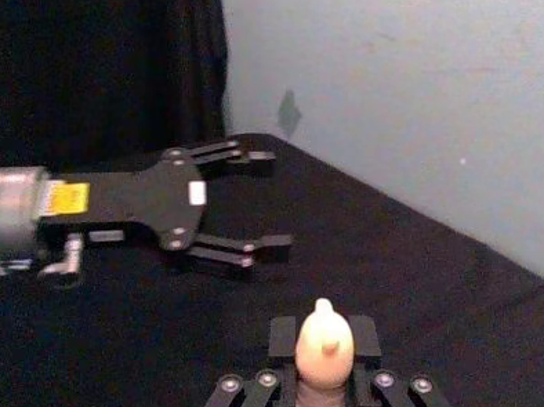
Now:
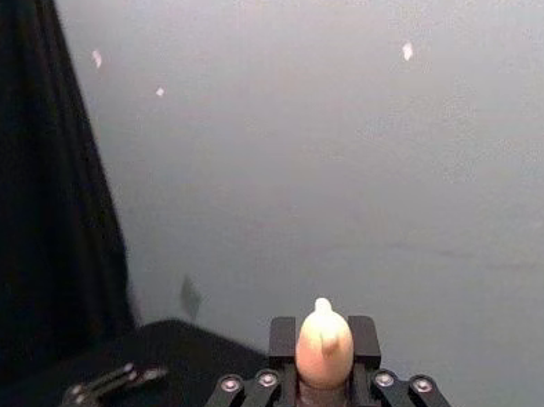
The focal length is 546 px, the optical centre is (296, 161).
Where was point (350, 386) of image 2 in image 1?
on the gripper
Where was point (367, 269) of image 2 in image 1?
[516, 104]
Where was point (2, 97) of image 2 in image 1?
out of view
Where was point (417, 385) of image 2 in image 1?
on the gripper
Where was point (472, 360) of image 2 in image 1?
out of view
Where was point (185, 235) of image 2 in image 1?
[297, 42]
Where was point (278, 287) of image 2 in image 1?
[394, 112]
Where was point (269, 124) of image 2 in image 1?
out of view
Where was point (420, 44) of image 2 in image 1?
out of view
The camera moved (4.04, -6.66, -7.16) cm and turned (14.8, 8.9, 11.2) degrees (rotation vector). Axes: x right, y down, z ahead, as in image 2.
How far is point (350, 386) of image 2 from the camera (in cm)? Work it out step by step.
Match in image 1: it moves with the camera, so can't triangulate
Depth by eye ≈ 14.4 cm
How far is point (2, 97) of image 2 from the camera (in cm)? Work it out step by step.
Match in image 1: out of view, so can't triangulate
Depth by eye ≈ 94.9 cm
